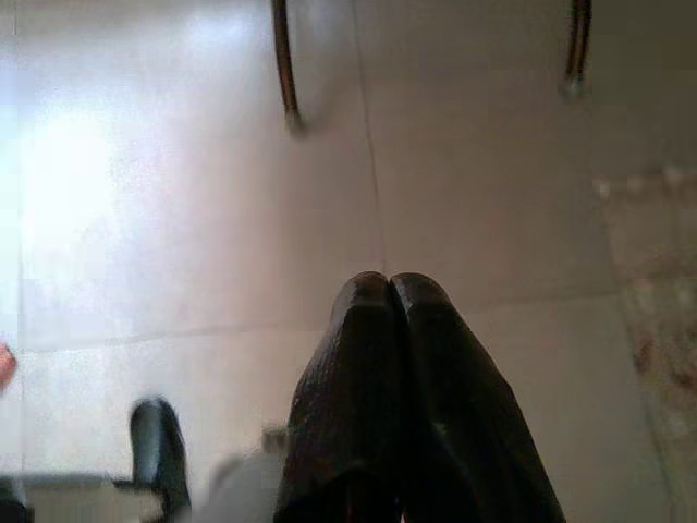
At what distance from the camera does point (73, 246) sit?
703 millimetres

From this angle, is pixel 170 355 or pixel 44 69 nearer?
pixel 170 355

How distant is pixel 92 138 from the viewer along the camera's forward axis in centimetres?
72.4

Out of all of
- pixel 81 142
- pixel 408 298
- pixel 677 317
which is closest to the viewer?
pixel 408 298

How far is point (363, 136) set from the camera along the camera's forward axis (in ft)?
2.275

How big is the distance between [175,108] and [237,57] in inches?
5.19

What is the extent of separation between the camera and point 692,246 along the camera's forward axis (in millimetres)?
655

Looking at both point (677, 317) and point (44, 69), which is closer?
point (677, 317)

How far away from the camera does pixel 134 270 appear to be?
2.266 feet

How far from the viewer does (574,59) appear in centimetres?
64.9

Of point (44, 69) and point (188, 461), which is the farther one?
point (44, 69)

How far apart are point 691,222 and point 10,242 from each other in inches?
41.99

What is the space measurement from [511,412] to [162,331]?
0.693m

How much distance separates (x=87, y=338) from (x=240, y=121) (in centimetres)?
41.6

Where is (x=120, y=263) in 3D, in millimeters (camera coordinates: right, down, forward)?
(-359, 13, 694)

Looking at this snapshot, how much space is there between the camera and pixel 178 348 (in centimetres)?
67.0

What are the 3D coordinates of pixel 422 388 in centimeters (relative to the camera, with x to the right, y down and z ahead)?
(1.0, 1.9, 6.1)

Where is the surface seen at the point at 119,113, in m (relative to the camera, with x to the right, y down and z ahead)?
(-0.378, -0.234, 0.726)

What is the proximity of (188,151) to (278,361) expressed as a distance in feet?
1.187

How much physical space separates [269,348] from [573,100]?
0.615 m

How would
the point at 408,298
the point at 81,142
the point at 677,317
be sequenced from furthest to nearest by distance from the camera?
the point at 81,142
the point at 677,317
the point at 408,298

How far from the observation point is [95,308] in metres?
0.688

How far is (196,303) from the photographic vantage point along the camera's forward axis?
2.222 feet
